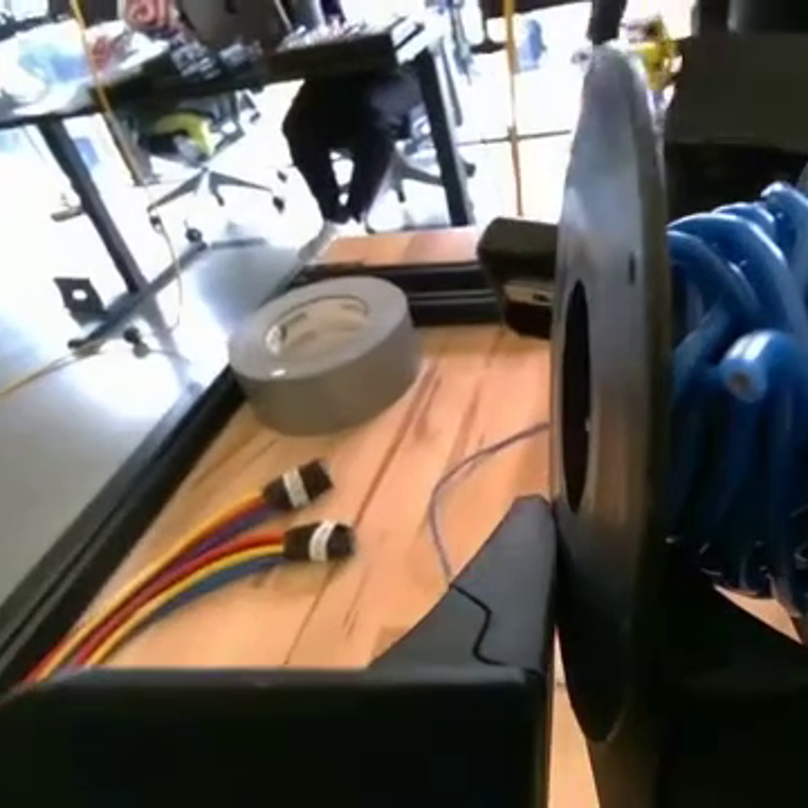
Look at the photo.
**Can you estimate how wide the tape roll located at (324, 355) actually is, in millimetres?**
128 mm.

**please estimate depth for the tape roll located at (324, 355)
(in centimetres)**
50.3 cm.

